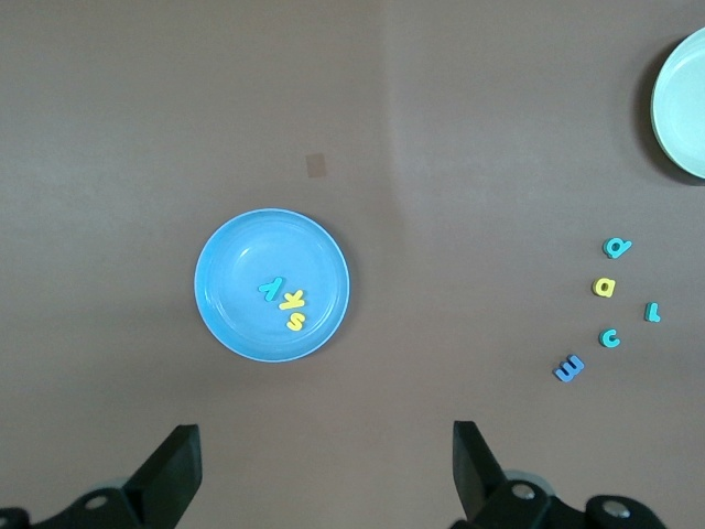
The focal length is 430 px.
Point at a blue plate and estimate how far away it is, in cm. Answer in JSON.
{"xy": [270, 256], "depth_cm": 55.9}
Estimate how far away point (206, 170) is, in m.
0.553
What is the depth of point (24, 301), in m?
0.566
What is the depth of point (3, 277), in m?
0.562
